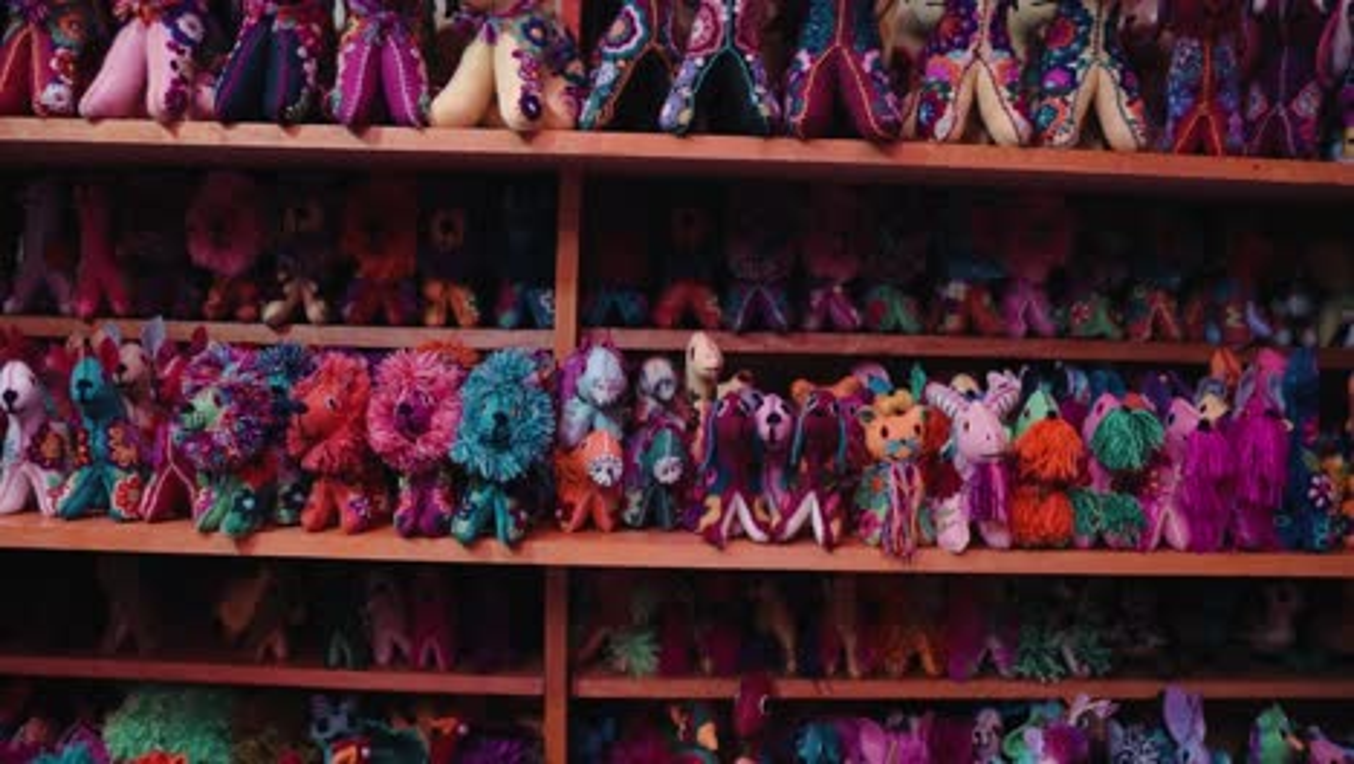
By my estimate, the pink plush toy at <418, 432> is 1.22 metres from the camera.
By my estimate, the stuffed plush toy at <501, 444> is 1.21 metres from the camera.
By my estimate, point <1051, 206> is 1.43 metres from the camera.
By my estimate, point <684, 68> is 1.24 metres from the camera.
